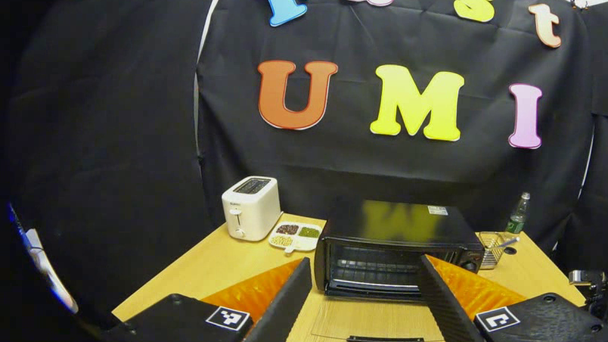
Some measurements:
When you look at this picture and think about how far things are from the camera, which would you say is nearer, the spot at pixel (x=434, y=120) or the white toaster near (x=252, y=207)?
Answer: the white toaster near (x=252, y=207)
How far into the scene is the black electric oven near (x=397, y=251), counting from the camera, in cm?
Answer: 39.1 cm
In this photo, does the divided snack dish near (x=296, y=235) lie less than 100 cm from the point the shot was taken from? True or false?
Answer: true
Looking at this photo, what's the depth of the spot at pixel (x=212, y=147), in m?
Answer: 0.952 m
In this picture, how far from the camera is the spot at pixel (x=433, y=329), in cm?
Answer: 33.0 cm
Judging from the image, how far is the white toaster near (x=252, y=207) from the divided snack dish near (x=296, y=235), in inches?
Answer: 6.7 in
